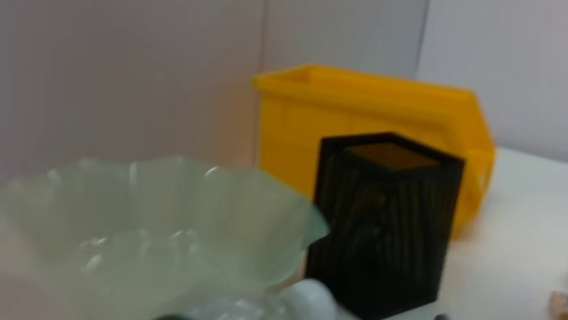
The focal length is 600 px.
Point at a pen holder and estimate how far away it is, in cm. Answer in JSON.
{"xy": [387, 190], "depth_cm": 35.9}
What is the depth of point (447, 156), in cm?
40.5
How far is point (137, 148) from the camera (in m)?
0.52
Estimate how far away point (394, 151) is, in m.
0.44
